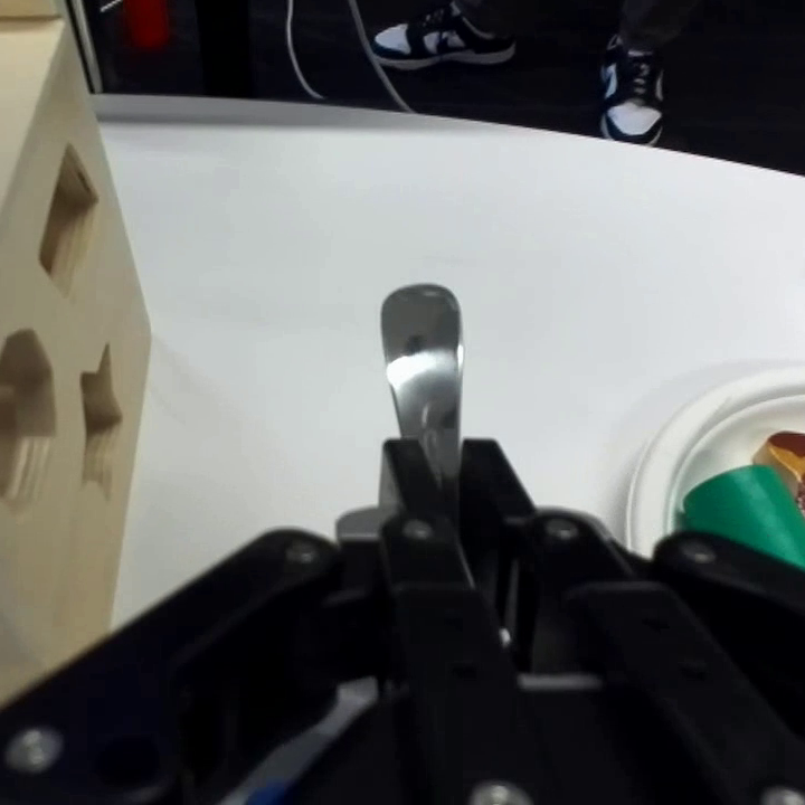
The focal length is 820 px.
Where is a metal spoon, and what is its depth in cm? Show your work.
Position in the image: (423, 348)
Opposite edges: (388, 384), (461, 384)
Size in pixels = 461 − 388 = 73 px
Real size ≈ 1.6 cm
Depth = focal length × real size ÷ size in pixels = 820 × 1.6 ÷ 73 = 18.0 cm
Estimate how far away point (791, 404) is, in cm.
27.1
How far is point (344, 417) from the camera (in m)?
0.288
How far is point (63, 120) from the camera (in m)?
0.199
